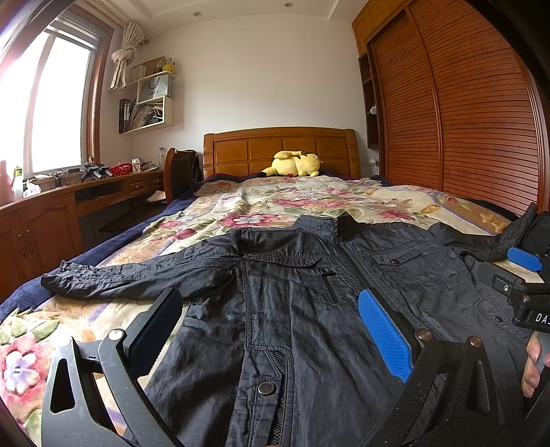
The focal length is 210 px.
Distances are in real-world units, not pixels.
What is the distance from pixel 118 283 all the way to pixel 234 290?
21.5 centimetres

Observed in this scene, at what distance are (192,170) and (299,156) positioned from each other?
0.841 metres

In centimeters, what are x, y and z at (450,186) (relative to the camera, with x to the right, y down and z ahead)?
(100.2, -25.9, 86.4)

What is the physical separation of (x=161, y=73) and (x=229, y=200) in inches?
63.54

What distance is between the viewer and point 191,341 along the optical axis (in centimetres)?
20.8

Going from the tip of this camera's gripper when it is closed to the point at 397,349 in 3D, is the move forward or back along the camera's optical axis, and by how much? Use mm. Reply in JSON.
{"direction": "back", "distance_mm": 66}

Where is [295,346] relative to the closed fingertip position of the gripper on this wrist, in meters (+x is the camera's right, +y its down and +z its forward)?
(0.025, 0.083, 0.070)

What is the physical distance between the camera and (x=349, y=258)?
1.346 feet

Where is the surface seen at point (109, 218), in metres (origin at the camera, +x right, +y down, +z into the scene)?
(-1.079, -0.094, 1.132)

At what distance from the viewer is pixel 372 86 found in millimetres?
1541

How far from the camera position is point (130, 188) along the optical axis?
1319 millimetres

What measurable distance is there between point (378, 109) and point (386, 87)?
22.6 cm

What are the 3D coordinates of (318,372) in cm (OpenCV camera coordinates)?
(4.3, 12.4, 15.8)

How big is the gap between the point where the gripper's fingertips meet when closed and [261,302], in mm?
168

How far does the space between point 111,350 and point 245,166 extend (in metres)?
1.875

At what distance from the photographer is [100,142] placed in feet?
4.283

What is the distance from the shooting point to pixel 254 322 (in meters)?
0.250

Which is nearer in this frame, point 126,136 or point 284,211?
point 284,211

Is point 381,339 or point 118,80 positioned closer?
point 381,339

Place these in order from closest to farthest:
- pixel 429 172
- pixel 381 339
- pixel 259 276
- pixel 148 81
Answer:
pixel 381 339, pixel 259 276, pixel 429 172, pixel 148 81

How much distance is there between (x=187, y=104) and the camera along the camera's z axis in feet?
5.639

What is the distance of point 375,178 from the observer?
1.560 meters

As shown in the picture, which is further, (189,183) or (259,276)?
(189,183)

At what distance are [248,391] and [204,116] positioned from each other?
7.026 feet

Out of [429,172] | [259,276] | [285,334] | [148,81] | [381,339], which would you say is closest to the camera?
[381,339]

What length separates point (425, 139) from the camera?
3.303 ft

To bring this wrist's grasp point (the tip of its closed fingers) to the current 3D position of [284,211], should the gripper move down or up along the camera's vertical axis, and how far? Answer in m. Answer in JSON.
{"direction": "up", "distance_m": 0.117}
